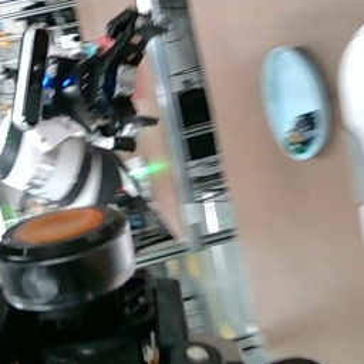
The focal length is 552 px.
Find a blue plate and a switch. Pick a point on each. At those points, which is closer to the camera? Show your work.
Blue plate: at (296, 103), depth ≈ 88.3 cm
Switch: at (65, 259), depth ≈ 12.9 cm
Depths: 12.9 < 88.3
Answer: switch
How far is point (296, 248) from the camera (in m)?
1.049
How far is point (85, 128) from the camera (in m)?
0.564
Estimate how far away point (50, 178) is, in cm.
54.7
